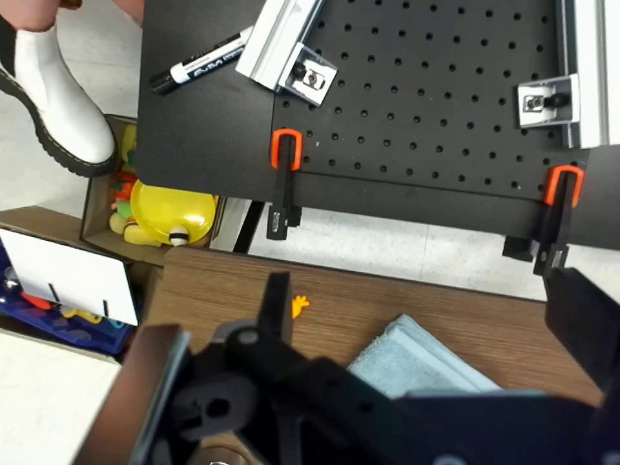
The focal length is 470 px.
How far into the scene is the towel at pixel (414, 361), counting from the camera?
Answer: About 20.3 inches.
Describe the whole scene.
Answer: The view looks down on a black table with a perforated board, metal rails and two orange-and-black clamps at its edge. Below it is a brown wooden surface with a folded light blue cloth and a small orange object, partly hidden by dark gripper parts. On the left, cardboard boxes hold colourful items, and someone's white boot is on the pale floor.
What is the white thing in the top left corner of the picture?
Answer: A white boot with a black sole.
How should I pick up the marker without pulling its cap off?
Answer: Grip it around the barrel.
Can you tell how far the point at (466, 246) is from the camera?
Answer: About 47.5 inches.
